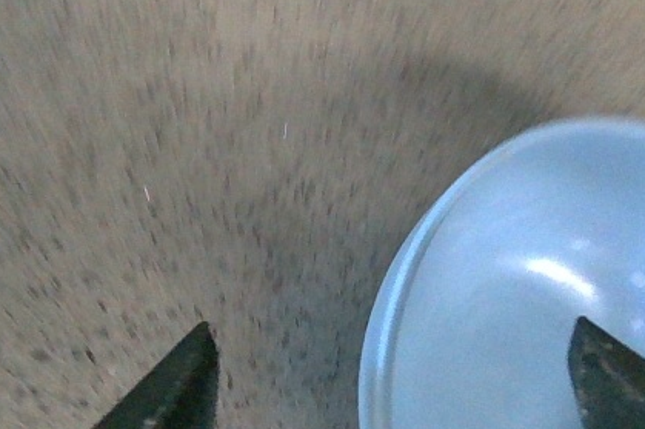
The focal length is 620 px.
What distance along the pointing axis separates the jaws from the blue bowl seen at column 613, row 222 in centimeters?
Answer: 8.9 cm
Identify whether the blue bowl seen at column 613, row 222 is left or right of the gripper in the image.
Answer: Right
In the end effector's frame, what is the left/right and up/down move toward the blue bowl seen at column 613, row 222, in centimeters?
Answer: 8.2 cm to the right, then 3.0 cm down
